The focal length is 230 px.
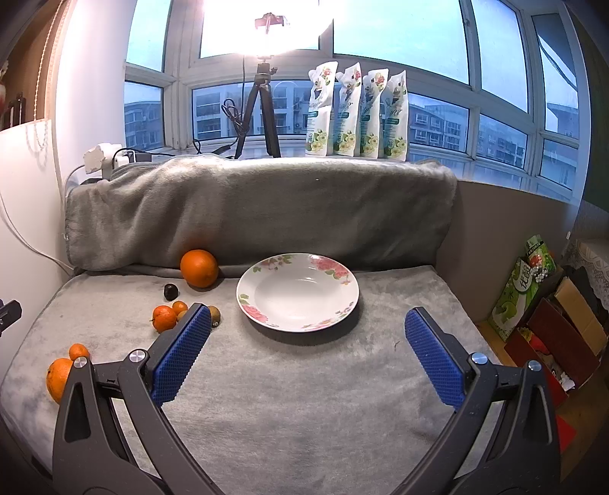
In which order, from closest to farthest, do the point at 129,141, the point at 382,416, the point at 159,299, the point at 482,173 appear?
the point at 382,416, the point at 159,299, the point at 129,141, the point at 482,173

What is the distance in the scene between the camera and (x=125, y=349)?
23.3cm

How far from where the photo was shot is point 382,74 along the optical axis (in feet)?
1.37

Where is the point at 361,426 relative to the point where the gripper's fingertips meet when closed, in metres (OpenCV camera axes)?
(0.054, 0.147, 0.044)

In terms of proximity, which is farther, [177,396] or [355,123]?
[355,123]

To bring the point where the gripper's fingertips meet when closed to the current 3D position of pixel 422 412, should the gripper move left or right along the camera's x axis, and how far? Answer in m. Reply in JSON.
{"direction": "right", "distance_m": 0.121}

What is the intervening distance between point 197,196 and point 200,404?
0.982ft

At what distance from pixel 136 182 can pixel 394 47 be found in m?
1.26

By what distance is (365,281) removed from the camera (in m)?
0.40

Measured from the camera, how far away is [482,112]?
946mm

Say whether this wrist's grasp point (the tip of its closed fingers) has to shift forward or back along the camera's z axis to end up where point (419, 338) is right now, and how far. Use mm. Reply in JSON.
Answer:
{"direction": "back", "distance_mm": 38}

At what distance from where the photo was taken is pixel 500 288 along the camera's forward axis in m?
0.52

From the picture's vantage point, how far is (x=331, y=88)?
16.56 inches

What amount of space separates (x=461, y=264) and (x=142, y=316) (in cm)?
65.7

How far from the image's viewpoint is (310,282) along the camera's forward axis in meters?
0.38

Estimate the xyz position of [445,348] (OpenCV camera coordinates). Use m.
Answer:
(0.053, 0.041, 0.071)

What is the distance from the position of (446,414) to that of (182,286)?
0.44 meters

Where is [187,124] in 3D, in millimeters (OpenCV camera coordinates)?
(-581, -569, 941)

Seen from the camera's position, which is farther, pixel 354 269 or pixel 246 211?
pixel 354 269

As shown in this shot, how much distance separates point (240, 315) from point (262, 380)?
11.5cm

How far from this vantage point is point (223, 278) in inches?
15.64

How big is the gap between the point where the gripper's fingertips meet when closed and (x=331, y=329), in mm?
195

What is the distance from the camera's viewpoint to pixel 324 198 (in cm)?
36.5

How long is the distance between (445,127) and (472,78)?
407 mm

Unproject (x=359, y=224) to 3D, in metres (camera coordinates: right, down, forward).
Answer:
(0.088, -0.027, 0.387)

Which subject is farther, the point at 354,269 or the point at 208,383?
the point at 354,269

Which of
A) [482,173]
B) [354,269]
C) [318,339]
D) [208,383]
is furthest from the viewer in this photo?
[482,173]
